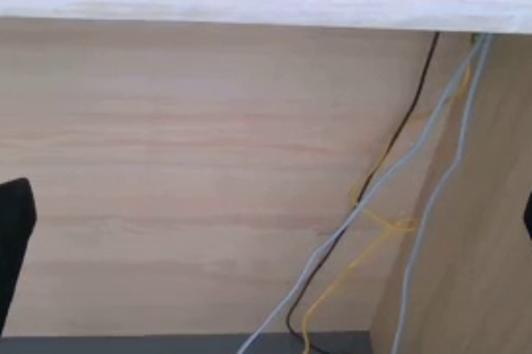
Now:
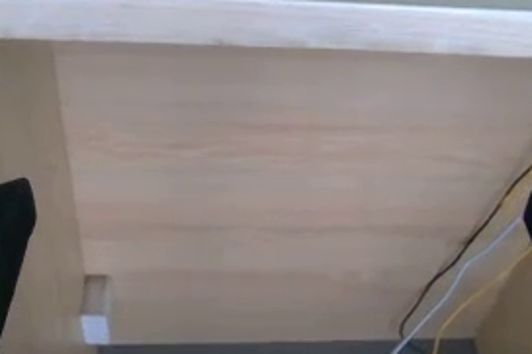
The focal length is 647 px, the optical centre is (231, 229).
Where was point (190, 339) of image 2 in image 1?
[81, 329]
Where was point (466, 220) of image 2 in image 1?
[331, 210]
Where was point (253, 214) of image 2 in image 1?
[113, 203]
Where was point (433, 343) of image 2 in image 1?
[325, 336]
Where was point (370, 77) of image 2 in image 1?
[198, 65]
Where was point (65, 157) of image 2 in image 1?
out of view
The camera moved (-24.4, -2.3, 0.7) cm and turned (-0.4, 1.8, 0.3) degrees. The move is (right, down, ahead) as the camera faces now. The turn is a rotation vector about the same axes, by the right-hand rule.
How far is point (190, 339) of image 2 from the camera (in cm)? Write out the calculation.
Same point in image 1: (81, 329)
Lens distortion: small
With the camera's turn undone = (81, 329) rotated by (0.4, -1.8, -0.3) degrees = (60, 326)
Disparity in x = 60 - 190 = -130 px
Pixels from centre = 60 - 231 = -171 px
Depth = (focal length · move right - pixels from centre · move ahead) / disparity = (647 · (-24.4) - (-171) · 0.7) / (-130) = (-15786.8 - (-119.7)) / (-130) = -15667.1 / (-130) = 120.5 cm
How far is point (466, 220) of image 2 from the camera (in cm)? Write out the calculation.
Same point in image 1: (331, 210)
Lens distortion: small
With the camera's turn undone = (331, 210) rotated by (0.4, -1.8, -0.3) degrees = (310, 205)
Disparity in x = 310 - 466 = -156 px
Pixels from centre = 310 - 231 = 79 px
Depth = (focal length · move right - pixels from centre · move ahead) / disparity = (647 · (-24.4) - 79 · 0.7) / (-156) = (-15786.8 - 55.3) / (-156) = -15842.1 / (-156) = 101.6 cm
